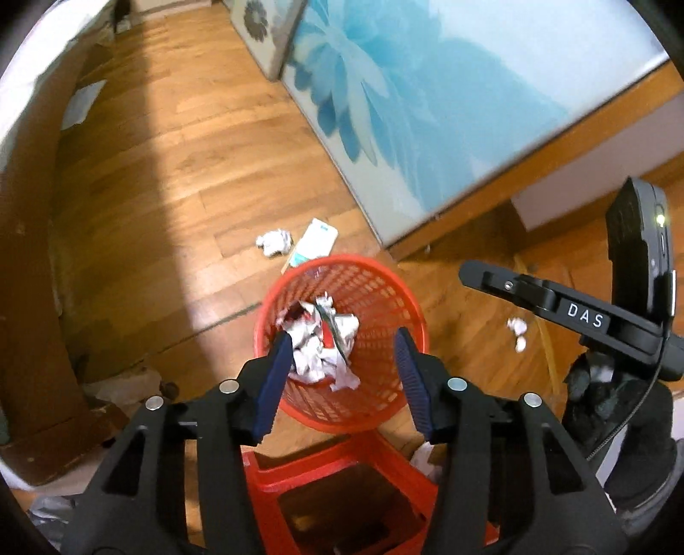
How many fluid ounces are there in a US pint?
There are 16 US fluid ounces in a US pint.
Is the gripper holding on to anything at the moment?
No, its fingers are open and it doesn't appear to be holding anything.
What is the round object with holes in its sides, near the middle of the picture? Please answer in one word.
Basket
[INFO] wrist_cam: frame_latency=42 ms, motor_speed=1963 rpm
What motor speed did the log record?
1963 rpm
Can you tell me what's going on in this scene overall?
The camera looks down at a wooden floor, with a two-fingered black gripper reaching in from the bottom. A round orange-red basket with crumpled paper and other litter in it sits near the center, and a few more bits of litter lie on the floor. A large panel with a blue flower design is at the upper right, and a red plastic piece of furniture is at the bottom.
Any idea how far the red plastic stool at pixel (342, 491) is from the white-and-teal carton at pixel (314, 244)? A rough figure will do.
around 68 cm
